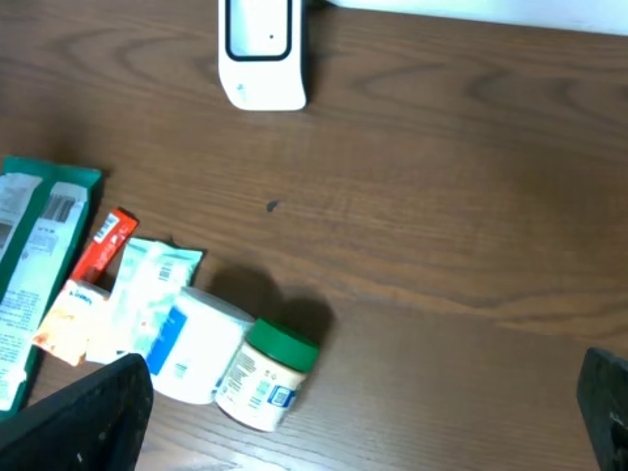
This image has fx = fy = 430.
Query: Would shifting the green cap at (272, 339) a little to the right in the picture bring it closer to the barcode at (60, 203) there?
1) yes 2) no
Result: 2
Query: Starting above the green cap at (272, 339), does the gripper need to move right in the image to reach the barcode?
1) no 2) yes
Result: 1
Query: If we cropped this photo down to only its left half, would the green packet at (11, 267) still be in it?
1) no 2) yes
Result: 2
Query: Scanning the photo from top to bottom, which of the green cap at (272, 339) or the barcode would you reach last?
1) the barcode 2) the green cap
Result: 2
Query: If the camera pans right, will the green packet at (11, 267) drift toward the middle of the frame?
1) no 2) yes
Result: 1
